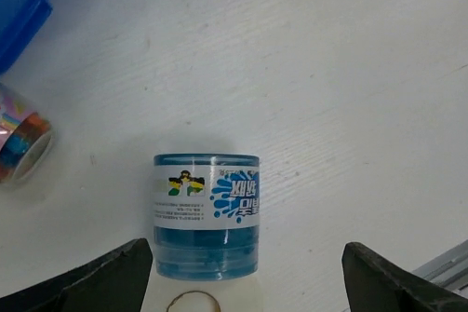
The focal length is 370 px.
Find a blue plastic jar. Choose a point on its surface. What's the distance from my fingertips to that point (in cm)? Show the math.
Where the fingertips would meet: pixel (245, 248), depth ≈ 14.9 cm
Blue plastic jar: pixel (206, 194), depth ≈ 19.7 cm
Ahead = object depth − fingertip depth = 19.7 − 14.9 = 4.8 cm
Right of the fingertips ≈ -2.3 cm
Down from the fingertips ≈ -2.4 cm
Straight-line distance = √(ahead² + right² + down²) = √(4.8² + (-2.3)² + (-2.4)²) = 5.8 cm
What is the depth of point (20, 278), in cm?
23.9
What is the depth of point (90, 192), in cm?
24.0
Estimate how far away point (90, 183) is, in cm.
23.9
